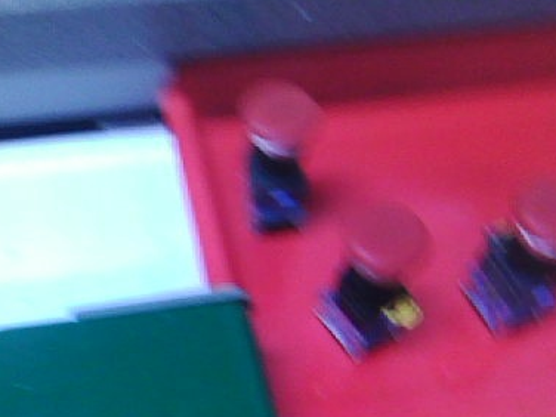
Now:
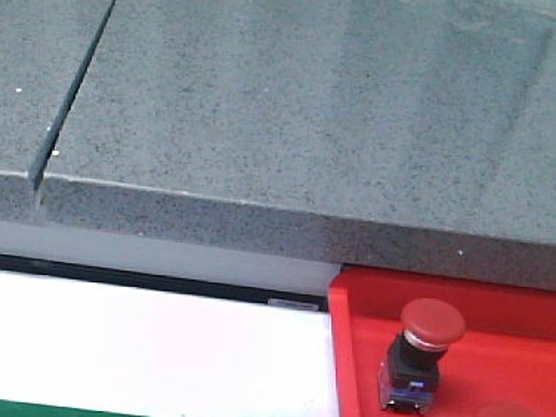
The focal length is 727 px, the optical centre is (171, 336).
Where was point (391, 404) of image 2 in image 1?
[259, 225]
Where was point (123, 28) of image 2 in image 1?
out of view
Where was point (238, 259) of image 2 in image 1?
[45, 85]
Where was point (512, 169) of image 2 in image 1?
out of view
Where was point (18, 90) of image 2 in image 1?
out of view
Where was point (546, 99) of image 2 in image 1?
out of view
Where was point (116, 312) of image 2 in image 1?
out of view
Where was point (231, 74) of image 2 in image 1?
out of view
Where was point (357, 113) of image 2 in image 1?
out of view
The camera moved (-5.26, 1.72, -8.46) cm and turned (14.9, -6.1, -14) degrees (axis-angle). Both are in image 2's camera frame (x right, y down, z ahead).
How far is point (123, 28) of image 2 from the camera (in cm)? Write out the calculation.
Same point in image 1: out of view, so can't triangulate
Depth ≈ 65.8 cm
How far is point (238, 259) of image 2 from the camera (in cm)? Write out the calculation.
Same point in image 1: (45, 85)
Lens distortion: small
With the camera's turn undone = (45, 85) rotated by (-14.9, 6.1, 14) degrees = (166, 271)
Disparity in x = 166 - 238 = -72 px
Pixels from centre = 166 - 171 = -5 px
Depth = (focal length * move right - pixels from centre * move ahead) / disparity = (727 * (-5.26) - (-5) * (-8.46)) / (-72) = (-3824.02 - 42.3) / (-72) = -3866.32 / (-72) = 53.7 cm
